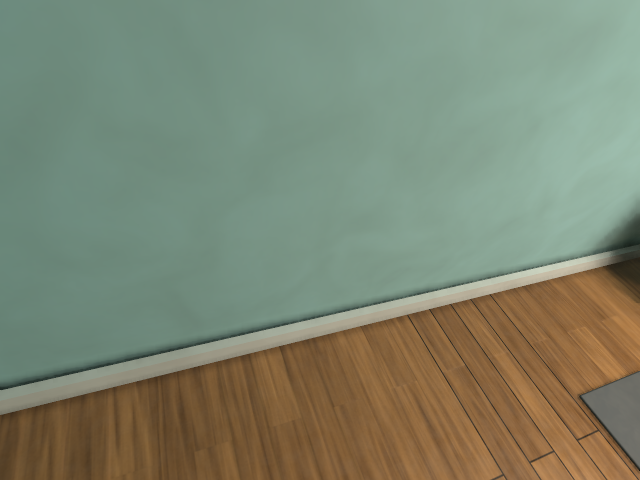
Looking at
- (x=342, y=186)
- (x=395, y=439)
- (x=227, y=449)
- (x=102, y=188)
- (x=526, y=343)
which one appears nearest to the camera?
(x=102, y=188)

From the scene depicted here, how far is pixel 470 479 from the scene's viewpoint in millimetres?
1488

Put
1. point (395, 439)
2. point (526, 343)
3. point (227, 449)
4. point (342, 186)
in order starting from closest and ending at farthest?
1. point (342, 186)
2. point (227, 449)
3. point (395, 439)
4. point (526, 343)

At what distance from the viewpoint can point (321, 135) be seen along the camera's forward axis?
1.121 m

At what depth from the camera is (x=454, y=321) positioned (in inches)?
79.92

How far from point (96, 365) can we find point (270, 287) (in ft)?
2.444

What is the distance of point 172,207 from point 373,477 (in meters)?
1.216

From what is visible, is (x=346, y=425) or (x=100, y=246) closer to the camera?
(x=100, y=246)

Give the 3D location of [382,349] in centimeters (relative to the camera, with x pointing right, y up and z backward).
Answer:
(30.0, -52.6, -184.2)

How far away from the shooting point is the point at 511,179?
1611 millimetres

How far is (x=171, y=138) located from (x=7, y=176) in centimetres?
37.7

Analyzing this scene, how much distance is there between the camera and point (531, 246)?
2.126m

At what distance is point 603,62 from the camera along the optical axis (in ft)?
4.320

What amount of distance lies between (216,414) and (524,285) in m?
1.866

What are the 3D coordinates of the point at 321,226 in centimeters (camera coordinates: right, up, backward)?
(0.5, 4.9, -140.0)

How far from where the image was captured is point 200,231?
1215mm

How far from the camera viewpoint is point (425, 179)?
4.656 feet

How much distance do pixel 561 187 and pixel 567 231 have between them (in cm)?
48.2

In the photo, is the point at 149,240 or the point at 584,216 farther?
the point at 584,216

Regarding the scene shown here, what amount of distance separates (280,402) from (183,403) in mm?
385

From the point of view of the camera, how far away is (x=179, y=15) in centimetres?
79.0

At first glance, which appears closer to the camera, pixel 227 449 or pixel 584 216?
pixel 227 449

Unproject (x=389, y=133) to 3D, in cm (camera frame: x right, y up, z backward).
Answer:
(21.9, 33.5, -120.5)
